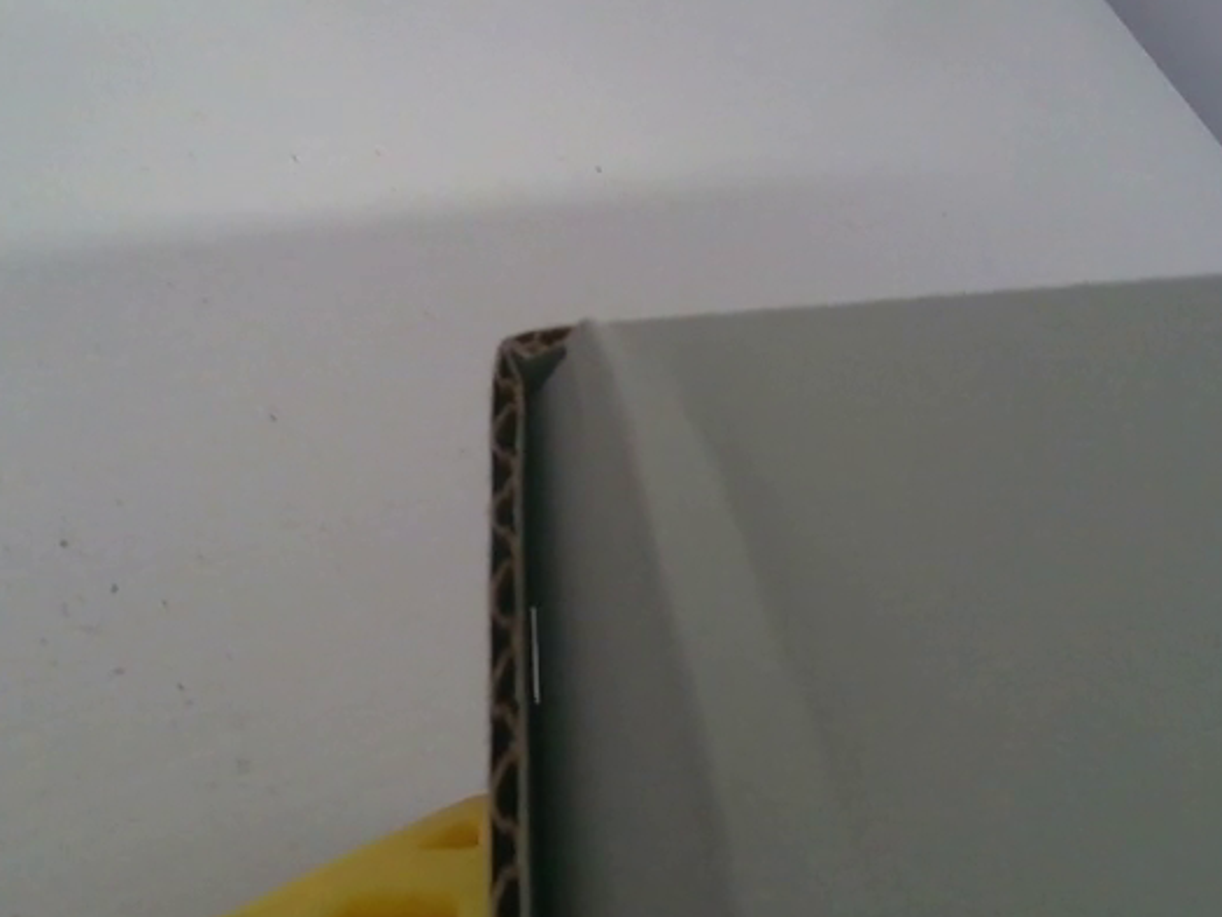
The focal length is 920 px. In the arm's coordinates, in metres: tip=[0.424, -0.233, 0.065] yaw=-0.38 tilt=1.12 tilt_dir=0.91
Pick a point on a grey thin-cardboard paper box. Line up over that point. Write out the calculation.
Grey thin-cardboard paper box: at (868, 806)
Spot straight below the gripper: (542, 847)
Offset right in the picture ≈ 0.004 m
Offset up in the picture ≈ -0.005 m (measured parallel to the ground, though from here the point appears above the landing spot)
Picture right, in the arm's axes = (cos(yaw), sin(yaw)) = (cos(-0.38), sin(-0.38)) = (0.929, -0.371)
Picture up, in the arm's axes = (-sin(yaw), cos(yaw)) = (0.371, 0.929)
Move = offset right × picture right + offset up × picture up = 0.004 × (0.929, -0.371) + (-0.005) × (0.371, 0.929) = (0.002, -0.006) m
Target = tip + move = (0.424, -0.233) + (0.002, -0.006) = (0.426, -0.239) m
Distance to move = √(0.002² + (-0.006)²) = 0.006 m
Lined up to begin with (within 0.02 m)? 0.006 < 0.02, so yes
